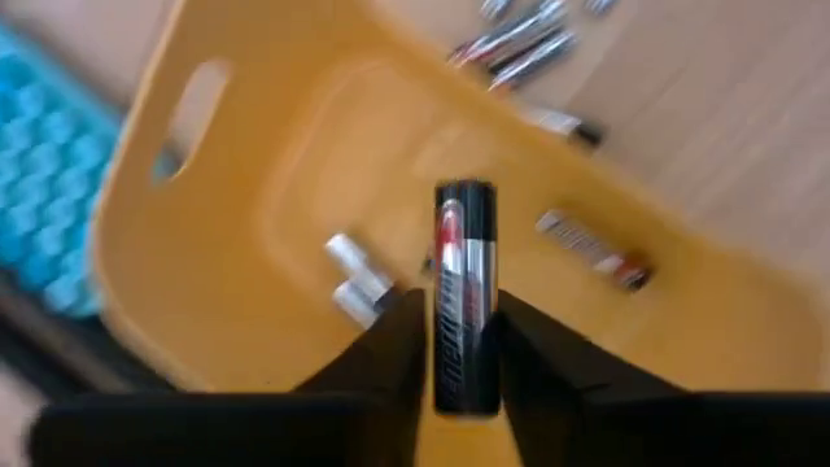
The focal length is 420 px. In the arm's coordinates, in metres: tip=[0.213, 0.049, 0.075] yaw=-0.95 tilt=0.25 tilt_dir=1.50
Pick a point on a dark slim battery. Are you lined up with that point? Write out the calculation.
Dark slim battery: at (468, 396)
Going straight down, the gripper lands at: (457, 311)
Error right in the picture ≈ 0.005 m
Error up in the picture ≈ -0.008 m
Picture right, in the arm's axes = (cos(yaw), sin(yaw)) = (cos(-0.95), sin(-0.95)) = (0.582, -0.813)
Picture up, in the arm's axes = (-sin(yaw), cos(yaw)) = (0.813, 0.582)
Move = error right × picture right + error up × picture up = 0.005 × (0.582, -0.813) + (-0.008) × (0.813, 0.582) = (-0.004, -0.009) m
Target = tip + move = (0.213, 0.049) + (-0.004, -0.009) = (0.209, 0.040) m
Length of the move = √((-0.004)² + (-0.009)²) = 0.010 m
Lined up (within 0.02 m)? 0.010 < 0.02, so yes
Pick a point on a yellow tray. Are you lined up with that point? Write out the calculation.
Yellow tray: at (350, 122)
Going straight down, the gripper lands at: (457, 311)
Error right in the picture ≈ -0.061 m
Error up in the picture ≈ 0.056 m
Picture right, in the arm's axes = (cos(yaw), sin(yaw)) = (cos(-0.95), sin(-0.95)) = (0.582, -0.813)
Picture up, in the arm's axes = (-sin(yaw), cos(yaw)) = (0.813, 0.582)
Move = error right × picture right + error up × picture up = -0.061 × (0.582, -0.813) + 0.056 × (0.813, 0.582) = (0.010, 0.082) m
Target = tip + move = (0.213, 0.049) + (0.010, 0.082) = (0.223, 0.131) m
Length of the move = √(0.010² + 0.082²) = 0.083 m
Lined up (within 0.02 m)? 0.083 ≥ 0.02, so no
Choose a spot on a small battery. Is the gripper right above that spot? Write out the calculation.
Small battery: at (624, 266)
Going straight down, the gripper lands at: (457, 311)
Error right in the picture ≈ 0.064 m
Error up in the picture ≈ -0.008 m (measured in the arm's xy plane; from this camera angle, the point appears above the landing spot)
Picture right, in the arm's axes = (cos(yaw), sin(yaw)) = (cos(-0.95), sin(-0.95)) = (0.582, -0.813)
Picture up, in the arm's axes = (-sin(yaw), cos(yaw)) = (0.813, 0.582)
Move = error right × picture right + error up × picture up = 0.064 × (0.582, -0.813) + (-0.008) × (0.813, 0.582) = (0.031, -0.057) m
Target = tip + move = (0.213, 0.049) + (0.031, -0.057) = (0.244, -0.008) m
Length of the move = √(0.031² + (-0.057)²) = 0.065 m
Lined up (within 0.02 m)? 0.065 ≥ 0.02, so no
